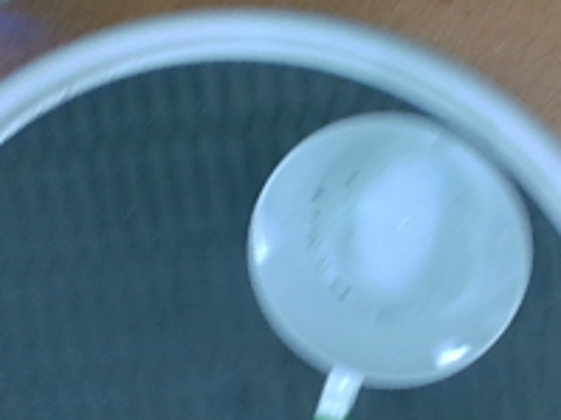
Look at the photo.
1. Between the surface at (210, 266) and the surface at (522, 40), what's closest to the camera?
The surface at (210, 266)
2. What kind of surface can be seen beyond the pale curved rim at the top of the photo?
It is a brown surface that looks like wood.
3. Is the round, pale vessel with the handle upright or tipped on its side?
Upright
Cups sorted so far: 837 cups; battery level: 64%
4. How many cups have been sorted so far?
So far, 837 cups have been sorted.
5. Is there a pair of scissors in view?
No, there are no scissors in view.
